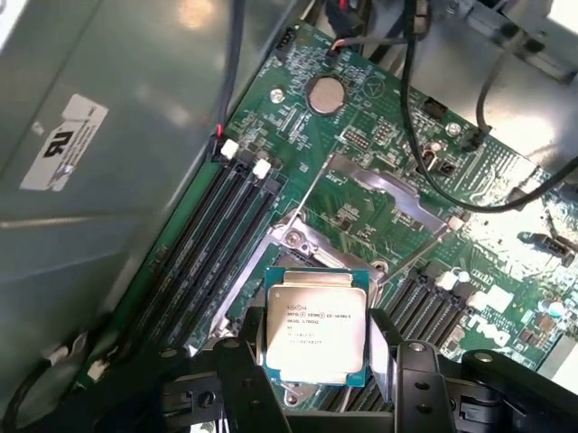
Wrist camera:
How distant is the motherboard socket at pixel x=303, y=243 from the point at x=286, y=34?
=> It's about 4.6 inches.
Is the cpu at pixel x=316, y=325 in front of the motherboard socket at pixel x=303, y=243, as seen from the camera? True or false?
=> true
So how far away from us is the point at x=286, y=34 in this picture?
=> Around 7.6 inches.
